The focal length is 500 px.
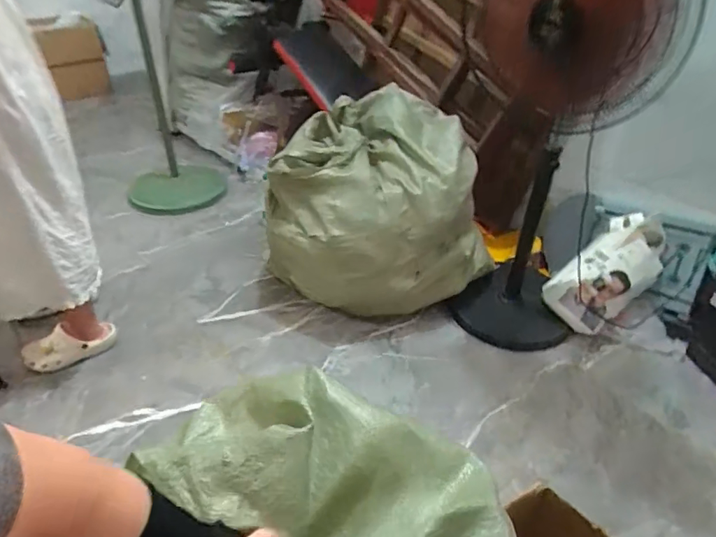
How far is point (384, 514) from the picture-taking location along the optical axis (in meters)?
0.609

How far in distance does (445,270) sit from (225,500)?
108.2 cm

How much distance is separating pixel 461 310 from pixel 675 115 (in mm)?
806

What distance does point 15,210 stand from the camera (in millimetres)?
1145

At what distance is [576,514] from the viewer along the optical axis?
0.759 meters

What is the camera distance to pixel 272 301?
1672 mm

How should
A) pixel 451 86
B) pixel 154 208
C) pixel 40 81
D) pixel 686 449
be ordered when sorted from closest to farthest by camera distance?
pixel 40 81 → pixel 686 449 → pixel 451 86 → pixel 154 208

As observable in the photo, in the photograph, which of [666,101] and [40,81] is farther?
[666,101]

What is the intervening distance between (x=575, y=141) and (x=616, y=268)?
41.0cm

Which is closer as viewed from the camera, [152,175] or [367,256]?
[367,256]

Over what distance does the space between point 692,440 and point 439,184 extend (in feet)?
3.181

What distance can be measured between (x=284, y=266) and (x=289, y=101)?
3.240 feet

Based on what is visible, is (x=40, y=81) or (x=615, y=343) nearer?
(x=40, y=81)

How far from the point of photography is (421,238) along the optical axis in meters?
1.478

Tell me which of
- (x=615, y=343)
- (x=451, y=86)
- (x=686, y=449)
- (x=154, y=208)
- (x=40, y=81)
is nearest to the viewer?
(x=40, y=81)

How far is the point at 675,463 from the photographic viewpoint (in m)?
1.292

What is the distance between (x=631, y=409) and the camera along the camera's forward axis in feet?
4.649

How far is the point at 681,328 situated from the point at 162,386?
156.5 centimetres

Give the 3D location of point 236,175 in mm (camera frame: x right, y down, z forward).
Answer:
(-571, -440, 2359)

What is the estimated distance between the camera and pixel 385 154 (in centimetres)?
153.1

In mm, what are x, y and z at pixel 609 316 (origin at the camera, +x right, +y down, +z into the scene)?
(792, 151, 1578)

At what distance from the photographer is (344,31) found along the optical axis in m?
2.065

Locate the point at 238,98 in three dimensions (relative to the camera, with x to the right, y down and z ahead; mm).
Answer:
(-578, -826, 2430)
